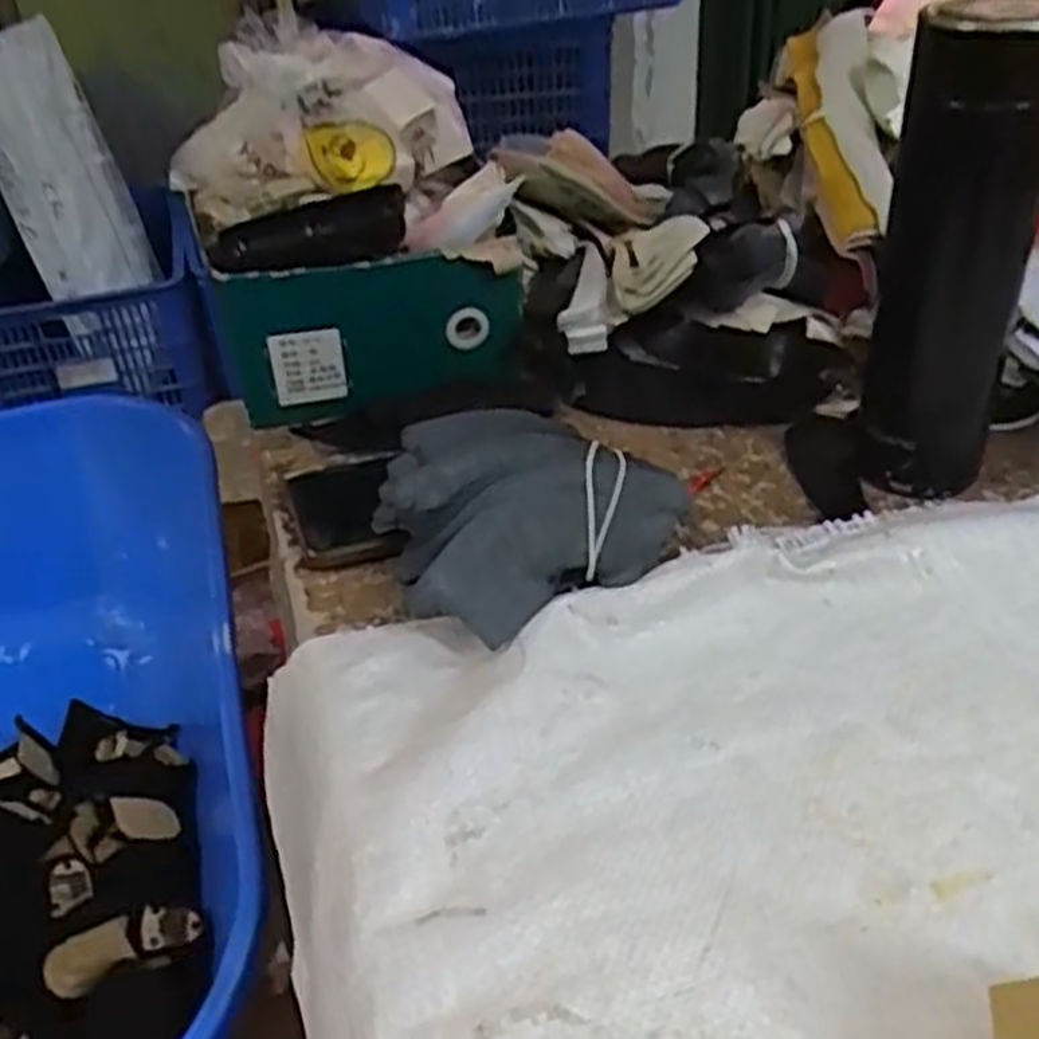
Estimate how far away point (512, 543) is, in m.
0.44
